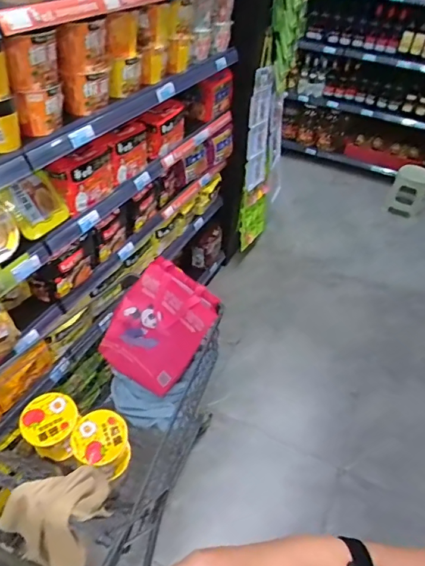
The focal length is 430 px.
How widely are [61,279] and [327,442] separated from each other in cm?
129.3

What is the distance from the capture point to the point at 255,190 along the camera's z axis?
2.387m

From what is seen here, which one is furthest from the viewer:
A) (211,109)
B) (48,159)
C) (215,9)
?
(211,109)

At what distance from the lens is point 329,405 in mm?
1870

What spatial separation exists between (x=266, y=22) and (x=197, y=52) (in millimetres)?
442

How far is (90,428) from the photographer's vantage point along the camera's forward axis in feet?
3.508

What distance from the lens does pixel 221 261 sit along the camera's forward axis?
2.492 m

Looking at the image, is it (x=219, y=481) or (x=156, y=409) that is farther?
(x=219, y=481)

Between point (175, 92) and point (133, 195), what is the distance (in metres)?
0.371

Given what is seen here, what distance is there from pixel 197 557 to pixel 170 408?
0.917 m

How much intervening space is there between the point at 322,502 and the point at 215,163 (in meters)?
1.465

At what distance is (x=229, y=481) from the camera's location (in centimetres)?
160.6

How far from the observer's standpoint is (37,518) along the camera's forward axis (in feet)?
2.372

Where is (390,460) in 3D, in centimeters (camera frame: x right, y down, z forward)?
(72.4, 72.1, 173.4)

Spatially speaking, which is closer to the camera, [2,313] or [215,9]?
[2,313]

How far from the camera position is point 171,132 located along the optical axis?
4.987 feet

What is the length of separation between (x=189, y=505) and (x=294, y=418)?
24.03 inches

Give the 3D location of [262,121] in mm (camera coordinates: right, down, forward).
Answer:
(249, -800, 2116)

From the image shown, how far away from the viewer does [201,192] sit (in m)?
2.025

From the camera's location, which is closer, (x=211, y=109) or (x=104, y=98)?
(x=104, y=98)

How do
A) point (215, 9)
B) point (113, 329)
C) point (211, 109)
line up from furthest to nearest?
point (211, 109) > point (215, 9) > point (113, 329)

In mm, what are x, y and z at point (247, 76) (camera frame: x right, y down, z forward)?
(156, -907, 1880)

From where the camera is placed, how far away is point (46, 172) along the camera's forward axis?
3.775 ft
